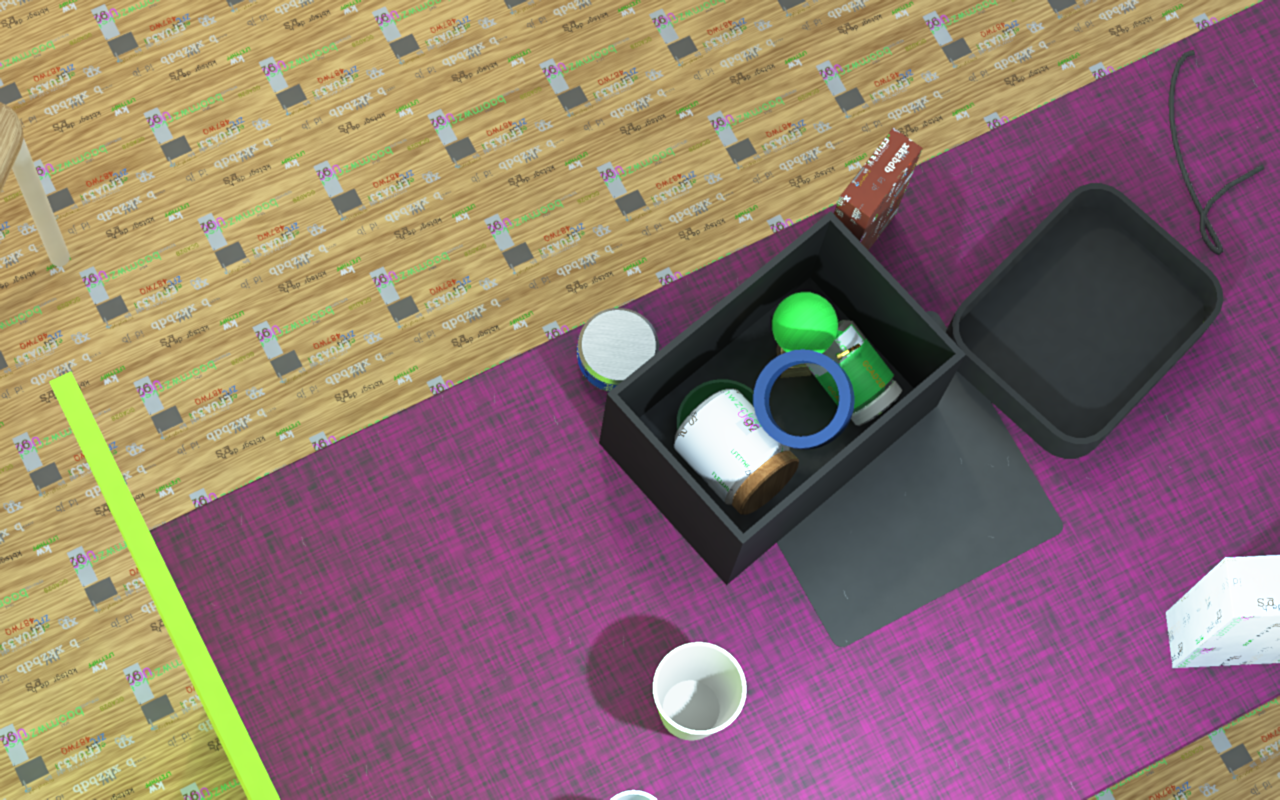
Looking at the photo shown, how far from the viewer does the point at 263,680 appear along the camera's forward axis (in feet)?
8.88

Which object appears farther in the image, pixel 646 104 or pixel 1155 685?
pixel 646 104

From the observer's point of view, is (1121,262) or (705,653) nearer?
(705,653)

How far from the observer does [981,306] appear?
9.420 feet

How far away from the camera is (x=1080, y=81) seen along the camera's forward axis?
3.97 meters

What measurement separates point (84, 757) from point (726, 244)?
114.5 centimetres

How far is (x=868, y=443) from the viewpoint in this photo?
268.0cm

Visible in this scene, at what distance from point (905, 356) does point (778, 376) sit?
13.7cm

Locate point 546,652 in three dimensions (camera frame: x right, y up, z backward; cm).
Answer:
(-9.5, -25.7, -273.2)

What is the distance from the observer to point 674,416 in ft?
9.23

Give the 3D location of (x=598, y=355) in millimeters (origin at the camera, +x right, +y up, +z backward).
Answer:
(-43, 46, -2795)

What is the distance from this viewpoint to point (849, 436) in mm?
2818

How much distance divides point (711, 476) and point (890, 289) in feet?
0.85

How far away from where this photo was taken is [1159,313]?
9.454ft

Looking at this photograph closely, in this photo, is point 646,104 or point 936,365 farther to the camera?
point 646,104

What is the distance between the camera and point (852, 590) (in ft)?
9.09

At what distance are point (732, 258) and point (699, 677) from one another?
1.514ft
